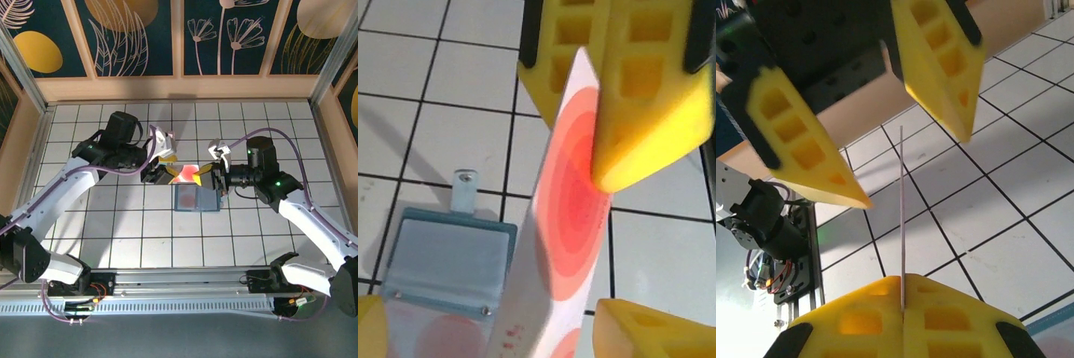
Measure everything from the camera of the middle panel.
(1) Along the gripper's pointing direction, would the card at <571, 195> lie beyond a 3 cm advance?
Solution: no
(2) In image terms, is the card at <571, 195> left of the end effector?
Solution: no
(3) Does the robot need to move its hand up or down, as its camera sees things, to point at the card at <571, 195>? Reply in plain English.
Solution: In the camera picture, the jaws need to travel toward the card at <571, 195> by going up.
